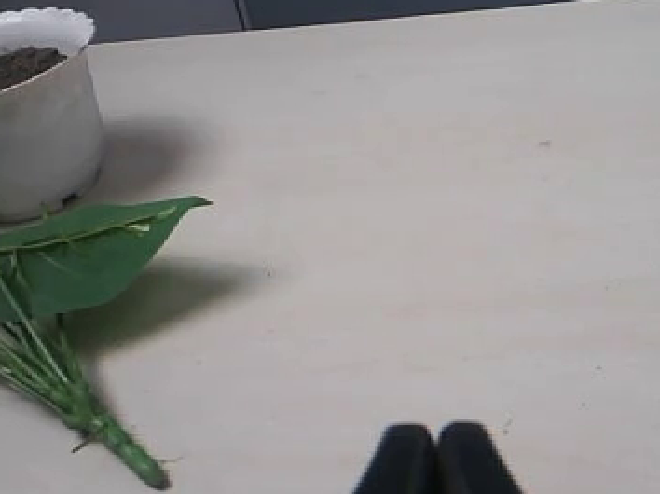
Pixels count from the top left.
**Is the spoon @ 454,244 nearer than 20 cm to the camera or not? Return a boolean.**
No spoon in view, so I can't say.

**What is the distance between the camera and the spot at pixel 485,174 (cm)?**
It's roughly 51.1 cm from the lens.

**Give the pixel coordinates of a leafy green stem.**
55,282

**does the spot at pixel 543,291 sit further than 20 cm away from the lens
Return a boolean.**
True

